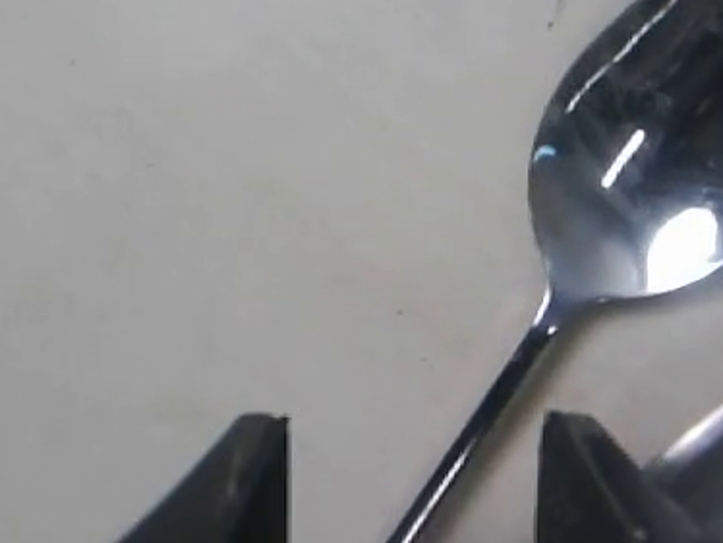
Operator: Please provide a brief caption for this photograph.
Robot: Shiny spoon on a pale surface
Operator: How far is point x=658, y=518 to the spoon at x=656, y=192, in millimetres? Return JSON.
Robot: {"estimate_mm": 70}
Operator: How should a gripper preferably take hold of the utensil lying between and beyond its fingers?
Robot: It should close gently around the slender handle, taking care that the smooth metal does not slip.
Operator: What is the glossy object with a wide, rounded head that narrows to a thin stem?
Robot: The object is a metal spoon.
